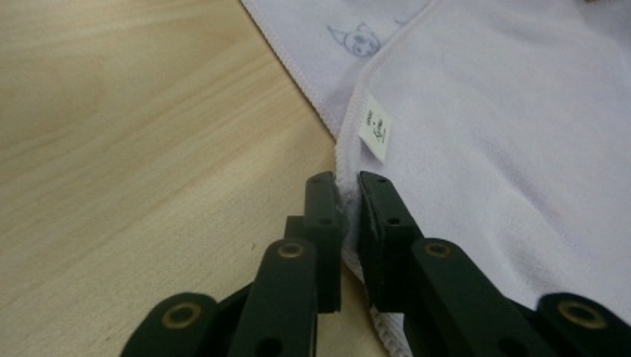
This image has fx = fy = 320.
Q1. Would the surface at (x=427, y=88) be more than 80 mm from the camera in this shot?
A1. Yes.

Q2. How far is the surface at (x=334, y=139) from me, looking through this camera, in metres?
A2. 0.135 m.

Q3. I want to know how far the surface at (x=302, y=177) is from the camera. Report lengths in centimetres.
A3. 12.9 cm.

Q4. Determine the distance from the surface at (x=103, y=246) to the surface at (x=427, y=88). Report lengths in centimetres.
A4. 16.0 cm.

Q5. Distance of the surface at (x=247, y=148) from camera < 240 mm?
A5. Yes.

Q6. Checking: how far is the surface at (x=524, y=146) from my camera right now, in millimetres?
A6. 174 mm.

